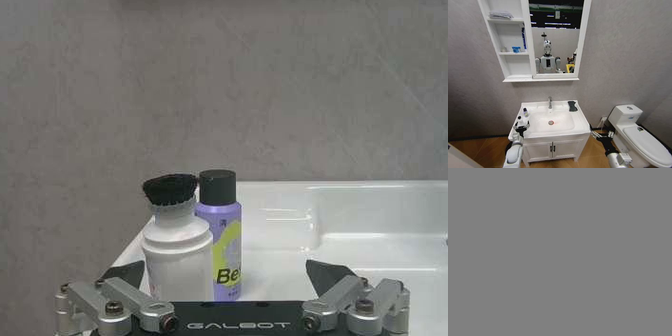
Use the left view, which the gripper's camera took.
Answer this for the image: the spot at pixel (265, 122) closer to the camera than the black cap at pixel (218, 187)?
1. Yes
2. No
2
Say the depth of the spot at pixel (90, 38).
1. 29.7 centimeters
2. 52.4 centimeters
2
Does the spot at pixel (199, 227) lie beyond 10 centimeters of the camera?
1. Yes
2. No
1
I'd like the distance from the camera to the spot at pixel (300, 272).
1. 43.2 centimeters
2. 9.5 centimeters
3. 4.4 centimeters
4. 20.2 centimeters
1
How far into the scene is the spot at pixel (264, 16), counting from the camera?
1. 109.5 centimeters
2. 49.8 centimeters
2
